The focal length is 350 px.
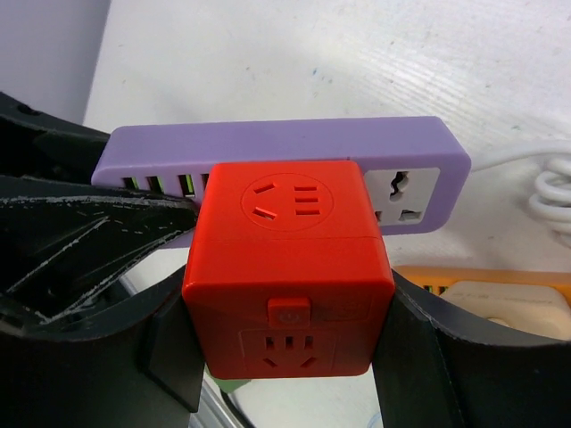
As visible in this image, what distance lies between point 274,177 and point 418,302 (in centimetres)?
6.2

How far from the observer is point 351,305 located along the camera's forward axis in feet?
0.324

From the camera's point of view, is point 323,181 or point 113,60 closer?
point 323,181

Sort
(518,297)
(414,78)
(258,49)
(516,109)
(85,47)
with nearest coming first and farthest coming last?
(518,297) → (516,109) → (414,78) → (258,49) → (85,47)

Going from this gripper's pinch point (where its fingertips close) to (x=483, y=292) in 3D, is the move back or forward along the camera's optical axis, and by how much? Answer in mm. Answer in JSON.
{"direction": "forward", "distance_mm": 22}

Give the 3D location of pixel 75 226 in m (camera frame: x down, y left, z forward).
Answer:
(0.002, 0.084, 0.135)

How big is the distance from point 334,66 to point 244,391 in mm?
328

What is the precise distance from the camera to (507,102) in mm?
217

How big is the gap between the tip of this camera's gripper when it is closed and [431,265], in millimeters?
144

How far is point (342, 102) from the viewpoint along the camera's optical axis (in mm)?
282

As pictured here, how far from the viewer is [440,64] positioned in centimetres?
23.8

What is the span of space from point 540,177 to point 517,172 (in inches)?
0.50

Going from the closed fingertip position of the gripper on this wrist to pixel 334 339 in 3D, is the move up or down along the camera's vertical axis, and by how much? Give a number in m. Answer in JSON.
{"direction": "down", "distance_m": 0.019}

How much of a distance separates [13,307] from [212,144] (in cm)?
10.1

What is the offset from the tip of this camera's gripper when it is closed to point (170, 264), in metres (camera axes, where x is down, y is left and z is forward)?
(0.037, 0.147, 0.277)

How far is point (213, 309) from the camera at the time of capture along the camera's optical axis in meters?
0.097

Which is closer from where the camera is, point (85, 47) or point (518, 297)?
point (518, 297)

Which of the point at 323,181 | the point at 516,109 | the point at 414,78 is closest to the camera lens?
the point at 323,181

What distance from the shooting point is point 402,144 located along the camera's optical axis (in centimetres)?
14.0

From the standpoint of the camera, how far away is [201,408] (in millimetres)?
404

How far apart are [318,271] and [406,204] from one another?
0.073 m

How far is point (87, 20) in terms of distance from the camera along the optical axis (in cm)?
49.3

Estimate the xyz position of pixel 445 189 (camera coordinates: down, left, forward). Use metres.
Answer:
(-0.013, -0.064, 0.147)

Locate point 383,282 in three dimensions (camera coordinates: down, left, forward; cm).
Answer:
(1.7, -2.4, 9.4)

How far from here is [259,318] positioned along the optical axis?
10.1cm

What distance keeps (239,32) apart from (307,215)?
297 millimetres

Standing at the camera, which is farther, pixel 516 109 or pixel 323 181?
pixel 516 109
